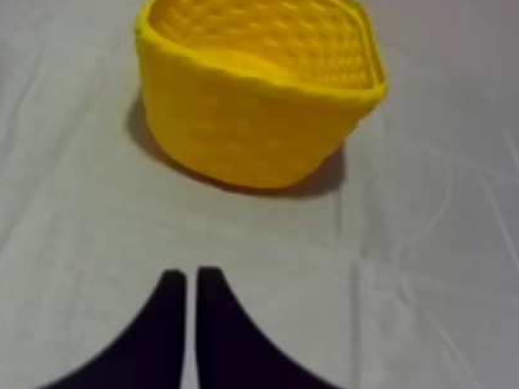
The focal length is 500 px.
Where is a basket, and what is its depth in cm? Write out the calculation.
Location: (234, 98)
Edge pixels: (135, 29), (361, 116)
Size in the image = √((361 - 135)² + (116 - 29)²) = 242 px
Physical size ≈ 16.1 cm
Distance = focal length × physical size / size in the image = 500 × 16.1 / 242 = 33.3 cm
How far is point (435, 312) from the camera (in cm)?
33.6
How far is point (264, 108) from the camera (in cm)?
30.7
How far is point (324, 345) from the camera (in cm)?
30.0
